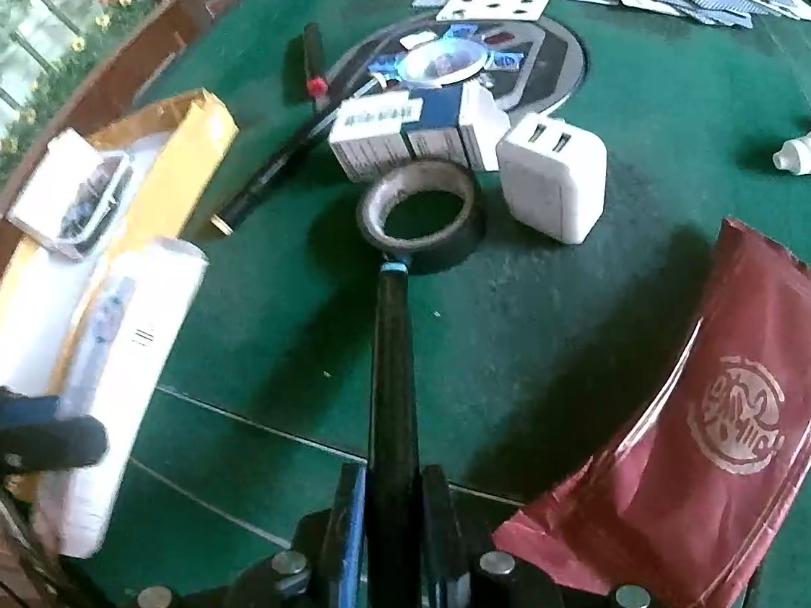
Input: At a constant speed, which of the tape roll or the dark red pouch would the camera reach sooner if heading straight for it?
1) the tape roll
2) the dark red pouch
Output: 2)
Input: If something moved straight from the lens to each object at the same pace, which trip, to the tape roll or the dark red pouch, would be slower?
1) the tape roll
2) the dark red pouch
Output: 1)
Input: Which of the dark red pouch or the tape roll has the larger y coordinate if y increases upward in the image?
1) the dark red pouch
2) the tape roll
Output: 2)
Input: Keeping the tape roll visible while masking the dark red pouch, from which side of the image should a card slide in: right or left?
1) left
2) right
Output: 2)
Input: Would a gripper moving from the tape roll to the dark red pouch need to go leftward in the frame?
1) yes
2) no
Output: 2)
